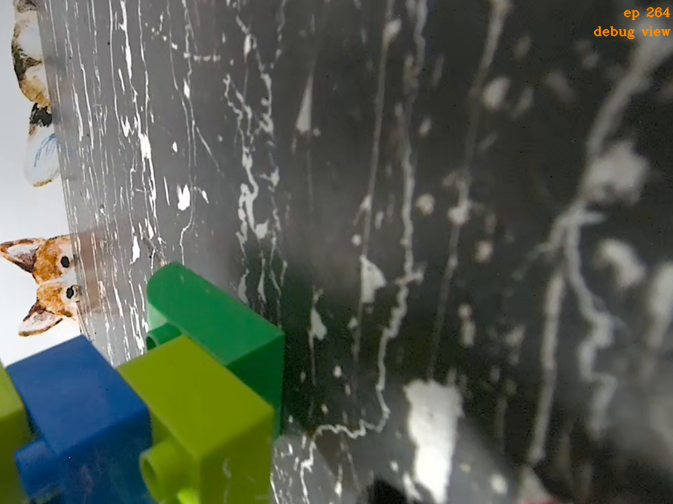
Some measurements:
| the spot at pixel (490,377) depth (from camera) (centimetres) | 7.1 |
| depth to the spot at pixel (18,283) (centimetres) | 59.6 |
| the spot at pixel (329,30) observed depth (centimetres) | 8.4 |
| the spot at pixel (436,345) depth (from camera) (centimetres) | 7.7 |
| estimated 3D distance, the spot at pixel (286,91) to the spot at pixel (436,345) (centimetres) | 5.3 |
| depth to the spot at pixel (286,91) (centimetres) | 9.8 |
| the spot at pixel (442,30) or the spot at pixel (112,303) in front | spot at pixel (442,30) |
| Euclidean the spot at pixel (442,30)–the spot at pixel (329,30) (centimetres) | 2.4 |
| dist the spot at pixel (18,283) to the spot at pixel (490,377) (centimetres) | 70.0 |
